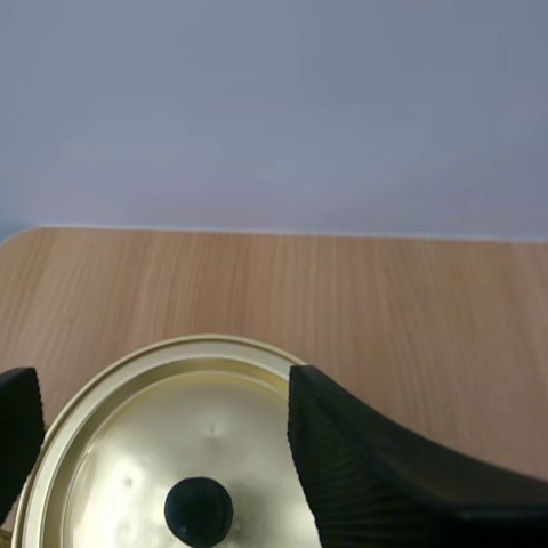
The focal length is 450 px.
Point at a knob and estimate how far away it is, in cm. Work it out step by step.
Pixel: (200, 510)
Opposite edges: (163, 512), (233, 512)
Size in pixels = 233 - 163 = 70 px
Physical size ≈ 2.9 cm
Depth = focal length × physical size / size in pixels = 450 × 2.9 / 70 = 18.6 cm
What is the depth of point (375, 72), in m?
0.224
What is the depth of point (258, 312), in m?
0.317
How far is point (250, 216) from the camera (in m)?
0.338
